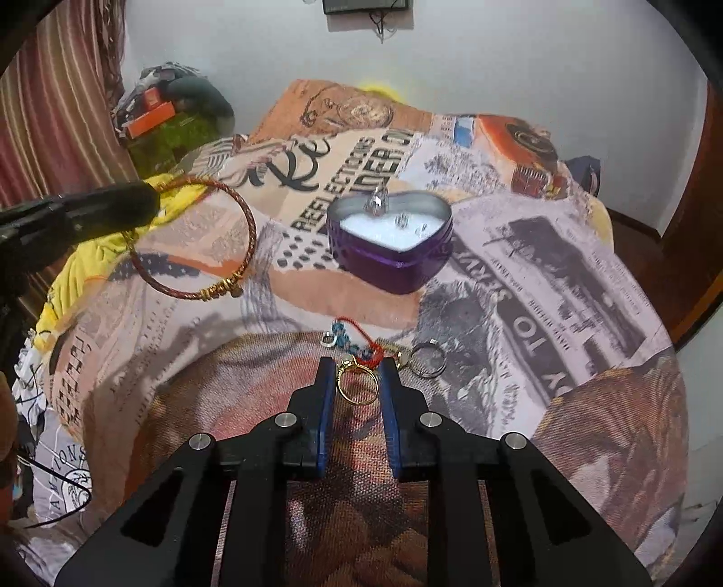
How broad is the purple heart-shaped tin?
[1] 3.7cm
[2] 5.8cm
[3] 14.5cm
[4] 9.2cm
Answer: 4
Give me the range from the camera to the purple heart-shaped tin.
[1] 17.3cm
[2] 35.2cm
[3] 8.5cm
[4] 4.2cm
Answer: 1
